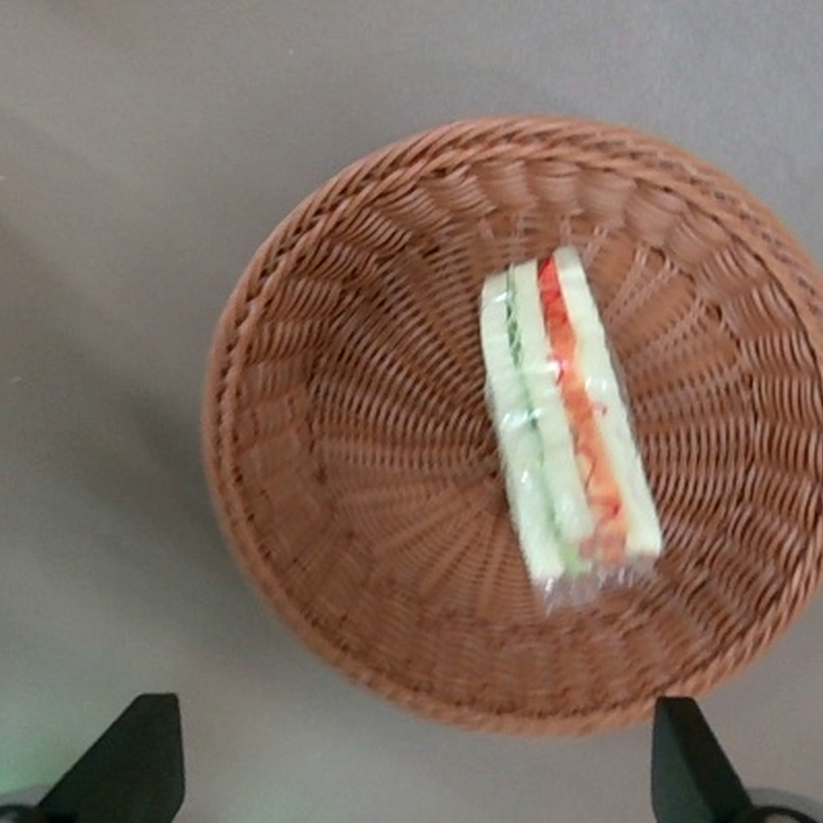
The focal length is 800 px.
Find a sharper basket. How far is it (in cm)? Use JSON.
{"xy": [336, 501], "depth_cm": 42.1}
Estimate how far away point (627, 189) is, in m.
0.321
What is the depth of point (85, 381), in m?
0.429
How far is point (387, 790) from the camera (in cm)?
51.0
